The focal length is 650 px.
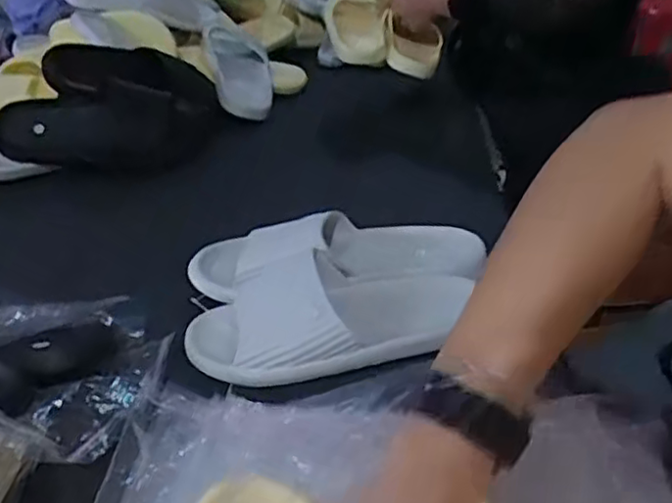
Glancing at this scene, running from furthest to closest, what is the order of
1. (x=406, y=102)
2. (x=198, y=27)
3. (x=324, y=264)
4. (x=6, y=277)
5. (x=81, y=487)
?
1. (x=198, y=27)
2. (x=406, y=102)
3. (x=6, y=277)
4. (x=324, y=264)
5. (x=81, y=487)

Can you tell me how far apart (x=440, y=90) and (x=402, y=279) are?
532 millimetres

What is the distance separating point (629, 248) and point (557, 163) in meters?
0.059

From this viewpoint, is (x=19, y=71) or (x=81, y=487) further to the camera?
(x=19, y=71)

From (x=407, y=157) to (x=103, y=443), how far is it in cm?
82.6

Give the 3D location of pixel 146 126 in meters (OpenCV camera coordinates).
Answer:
(-0.283, -0.187, 0.974)

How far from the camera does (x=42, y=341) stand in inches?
21.78

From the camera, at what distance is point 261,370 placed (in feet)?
1.737

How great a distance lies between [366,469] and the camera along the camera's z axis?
1.255ft

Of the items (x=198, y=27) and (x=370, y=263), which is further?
(x=198, y=27)

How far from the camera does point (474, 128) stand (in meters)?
1.183

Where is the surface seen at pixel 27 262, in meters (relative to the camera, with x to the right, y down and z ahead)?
(-0.453, 0.017, 0.957)

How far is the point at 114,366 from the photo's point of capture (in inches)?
22.25

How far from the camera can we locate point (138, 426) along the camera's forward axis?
15.94 inches

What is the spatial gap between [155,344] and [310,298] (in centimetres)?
14.2

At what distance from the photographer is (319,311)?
0.531 metres

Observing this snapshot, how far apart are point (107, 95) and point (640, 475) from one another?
0.831 meters

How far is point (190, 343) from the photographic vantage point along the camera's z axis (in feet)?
1.840

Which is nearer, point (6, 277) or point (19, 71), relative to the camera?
point (6, 277)

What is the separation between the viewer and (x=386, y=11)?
3.564 feet

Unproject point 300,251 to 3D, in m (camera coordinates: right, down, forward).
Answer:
(-0.033, 0.000, 0.596)

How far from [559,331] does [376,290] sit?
29.5cm

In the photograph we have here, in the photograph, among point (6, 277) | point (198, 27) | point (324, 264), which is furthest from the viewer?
point (198, 27)
